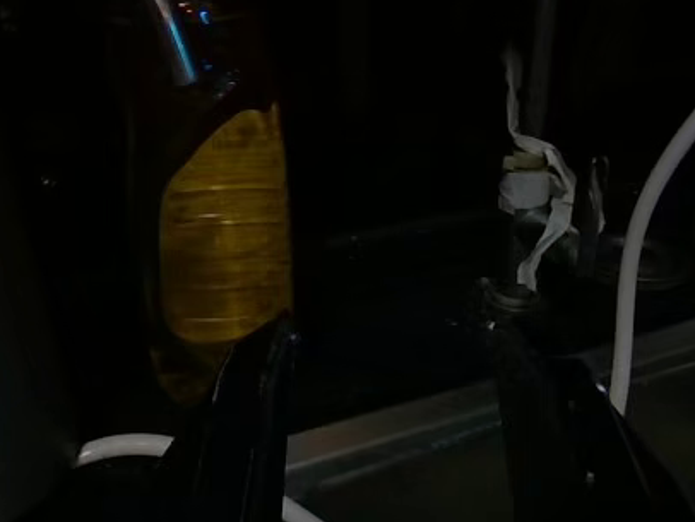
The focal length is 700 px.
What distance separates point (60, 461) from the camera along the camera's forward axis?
32.4 centimetres

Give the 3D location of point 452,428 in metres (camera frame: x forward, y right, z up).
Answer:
(0.405, 0.061, -0.097)

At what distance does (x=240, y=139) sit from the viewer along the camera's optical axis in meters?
0.344

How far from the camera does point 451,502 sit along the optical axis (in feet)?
1.340

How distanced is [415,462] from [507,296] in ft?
0.435

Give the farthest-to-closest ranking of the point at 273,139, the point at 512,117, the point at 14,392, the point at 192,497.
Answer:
the point at 512,117 → the point at 273,139 → the point at 14,392 → the point at 192,497

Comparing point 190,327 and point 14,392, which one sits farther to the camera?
point 190,327

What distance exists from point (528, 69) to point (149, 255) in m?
0.239

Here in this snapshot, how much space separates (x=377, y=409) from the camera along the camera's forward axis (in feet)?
1.306

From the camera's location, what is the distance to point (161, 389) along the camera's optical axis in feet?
1.286

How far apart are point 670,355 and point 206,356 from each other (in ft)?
0.995

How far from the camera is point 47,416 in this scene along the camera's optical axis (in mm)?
313

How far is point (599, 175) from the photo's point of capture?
385mm

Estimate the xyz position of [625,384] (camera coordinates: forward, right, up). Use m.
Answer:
(0.427, 0.170, -0.075)

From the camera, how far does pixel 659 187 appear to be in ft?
1.277

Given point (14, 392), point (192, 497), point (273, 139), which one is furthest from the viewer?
point (273, 139)

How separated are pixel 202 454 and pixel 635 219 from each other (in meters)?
0.380

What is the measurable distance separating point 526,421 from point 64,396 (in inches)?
11.37

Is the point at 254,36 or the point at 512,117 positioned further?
the point at 512,117

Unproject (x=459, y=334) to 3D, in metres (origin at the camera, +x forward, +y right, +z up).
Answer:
(0.448, 0.072, -0.047)

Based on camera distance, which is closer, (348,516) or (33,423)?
(33,423)

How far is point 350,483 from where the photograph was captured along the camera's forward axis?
0.380 meters

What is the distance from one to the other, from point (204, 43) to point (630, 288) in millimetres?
285
